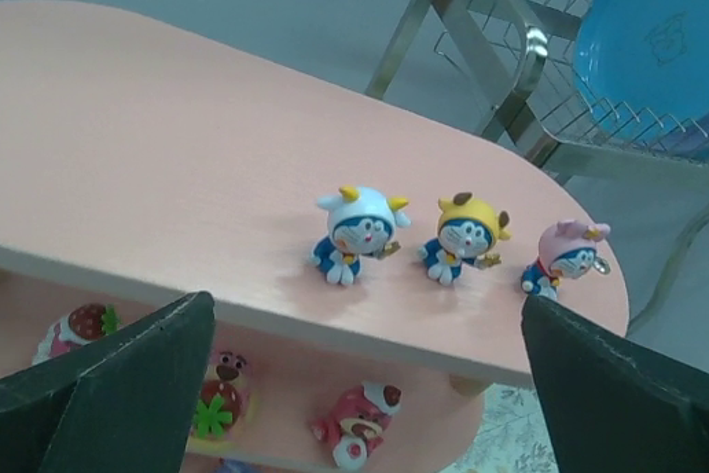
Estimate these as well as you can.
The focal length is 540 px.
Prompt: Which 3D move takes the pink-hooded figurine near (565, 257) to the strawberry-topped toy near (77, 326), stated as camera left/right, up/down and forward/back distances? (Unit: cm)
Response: left 25.5, then down 3.8, then forward 2.2

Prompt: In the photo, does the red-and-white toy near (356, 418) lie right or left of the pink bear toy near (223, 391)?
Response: right

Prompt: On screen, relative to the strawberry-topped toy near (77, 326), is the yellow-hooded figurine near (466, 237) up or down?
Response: up

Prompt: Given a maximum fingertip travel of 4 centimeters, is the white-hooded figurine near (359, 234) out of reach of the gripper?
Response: yes

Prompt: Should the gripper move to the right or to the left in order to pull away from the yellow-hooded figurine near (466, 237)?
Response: left

